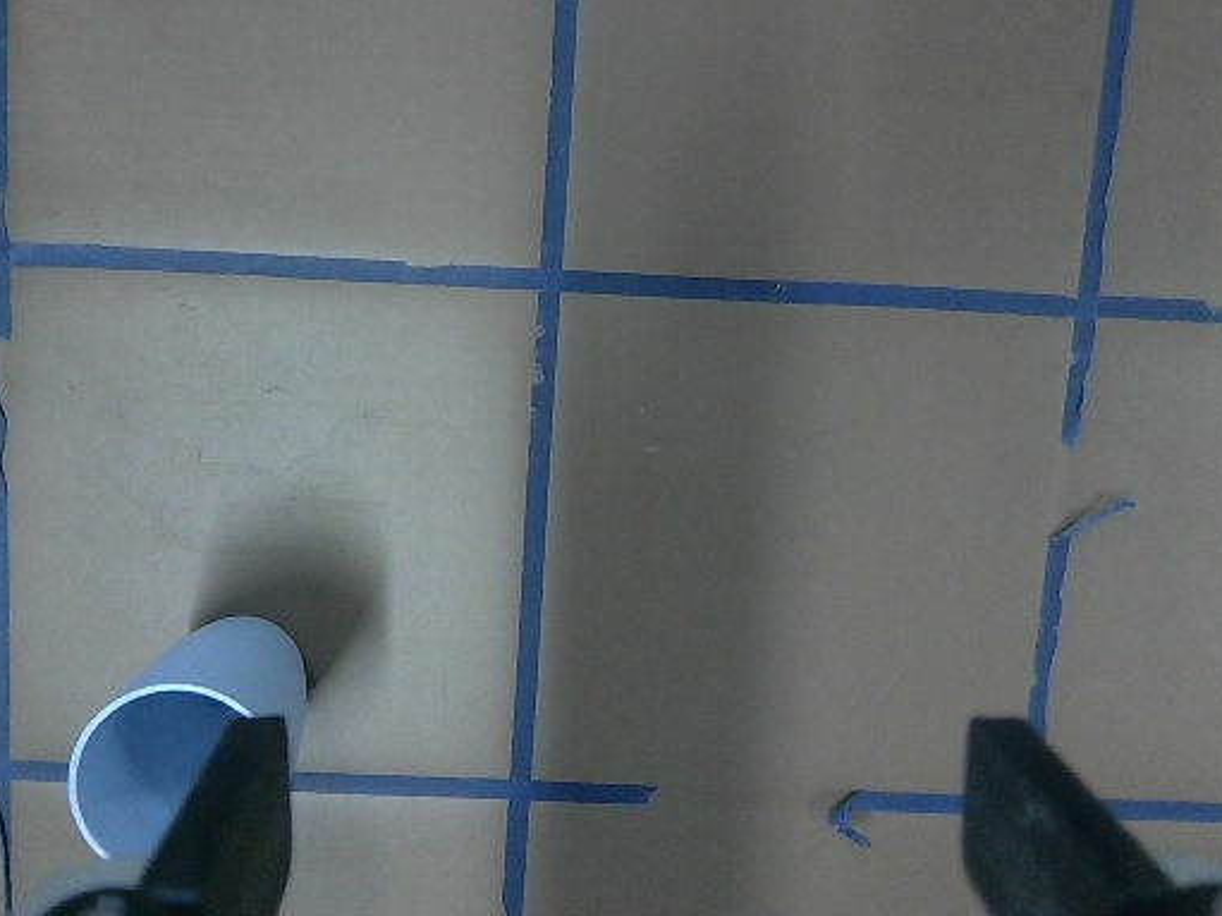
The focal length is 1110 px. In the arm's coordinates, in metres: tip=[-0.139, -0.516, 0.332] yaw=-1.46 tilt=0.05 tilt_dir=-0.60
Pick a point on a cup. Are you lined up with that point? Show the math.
Cup: pixel (139, 754)
Spot straight below the gripper: (542, 418)
Gap right in the image ≈ -0.166 m
Gap up in the image ≈ -0.121 m
Image right, in the arm's axes = (cos(yaw), sin(yaw)) = (cos(-1.46), sin(-1.46)) = (0.111, -0.994)
Image up, in the arm's axes = (-sin(yaw), cos(yaw)) = (0.994, 0.111)
Move = gap right × image right + gap up × image up = -0.166 × (0.111, -0.994) + (-0.121) × (0.994, 0.111) = (-0.139, 0.152) m
New position = tip + move = (-0.139, -0.516) + (-0.139, 0.152) = (-0.278, -0.364) m
Distance to move = √((-0.139)² + 0.152²) = 0.206 m
Lined up (within 0.02 m)? 0.206 ≥ 0.02, so no
